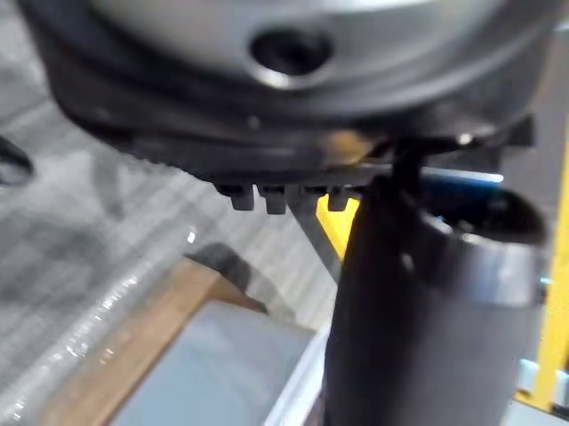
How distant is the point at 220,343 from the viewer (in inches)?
17.72

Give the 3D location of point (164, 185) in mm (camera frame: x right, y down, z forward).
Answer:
(-339, -108, 686)

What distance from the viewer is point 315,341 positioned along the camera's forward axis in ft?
1.107

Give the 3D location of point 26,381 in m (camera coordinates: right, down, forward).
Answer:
(-0.571, 0.326, 0.545)

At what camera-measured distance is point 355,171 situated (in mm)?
67

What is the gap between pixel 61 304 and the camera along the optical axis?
1.882ft

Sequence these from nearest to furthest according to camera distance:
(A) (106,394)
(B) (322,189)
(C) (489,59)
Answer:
(C) (489,59), (B) (322,189), (A) (106,394)

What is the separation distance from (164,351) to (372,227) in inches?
23.41

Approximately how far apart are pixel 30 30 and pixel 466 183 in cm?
8.6

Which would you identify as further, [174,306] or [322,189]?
[174,306]

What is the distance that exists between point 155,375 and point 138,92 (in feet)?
1.934

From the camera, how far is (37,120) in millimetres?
502

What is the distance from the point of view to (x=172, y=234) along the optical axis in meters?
0.721

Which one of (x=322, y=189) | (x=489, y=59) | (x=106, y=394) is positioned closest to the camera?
(x=489, y=59)

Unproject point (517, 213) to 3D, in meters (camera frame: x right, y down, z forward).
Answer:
(0.047, -0.003, 0.057)

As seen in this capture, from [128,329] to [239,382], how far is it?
0.389m

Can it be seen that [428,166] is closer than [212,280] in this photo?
Yes

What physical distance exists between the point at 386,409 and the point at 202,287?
57.6cm

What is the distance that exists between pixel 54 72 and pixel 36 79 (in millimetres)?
682

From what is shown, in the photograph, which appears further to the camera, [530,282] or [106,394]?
[106,394]

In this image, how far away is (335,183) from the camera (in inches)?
3.09

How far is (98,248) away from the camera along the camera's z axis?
606 mm

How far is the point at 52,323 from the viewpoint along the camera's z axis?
1.855ft
